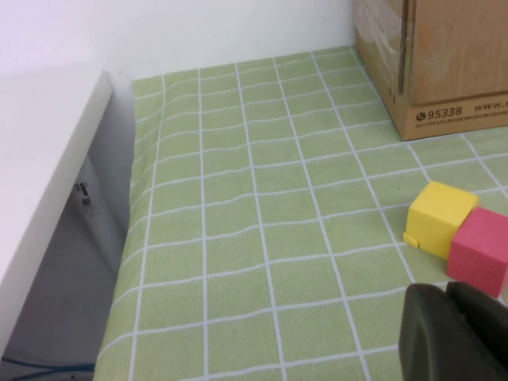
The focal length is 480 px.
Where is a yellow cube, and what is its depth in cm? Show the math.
Location: (440, 209)
Opposite edges: (420, 247), (453, 187)
Size in pixels = sqrt((453 - 420)^2 + (247 - 187)^2) = 68 px
Actual size ≈ 4.8 cm
Distance = focal length * actual size / size in pixels = 480 * 4.8 / 68 = 33.9 cm
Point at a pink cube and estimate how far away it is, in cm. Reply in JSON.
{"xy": [479, 252], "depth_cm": 29.6}
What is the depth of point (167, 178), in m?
0.461
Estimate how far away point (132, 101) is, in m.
0.652
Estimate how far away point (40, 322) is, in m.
0.936
